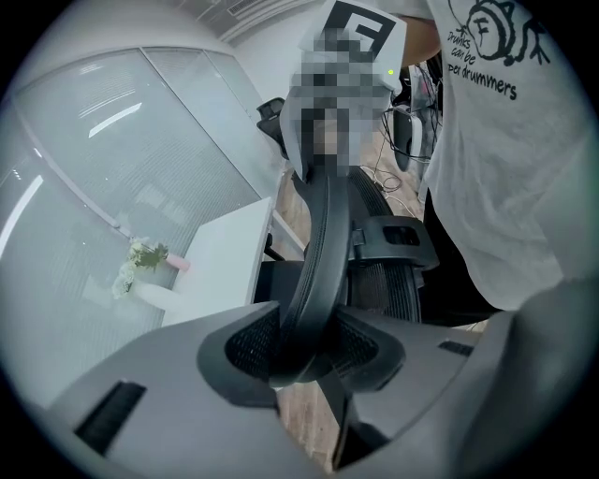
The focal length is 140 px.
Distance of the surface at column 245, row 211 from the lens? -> 62.7 centimeters
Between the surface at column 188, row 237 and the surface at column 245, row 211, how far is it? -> 48.2 centimeters
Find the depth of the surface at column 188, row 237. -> 75.7 centimeters
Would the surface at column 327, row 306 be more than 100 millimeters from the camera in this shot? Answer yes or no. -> No
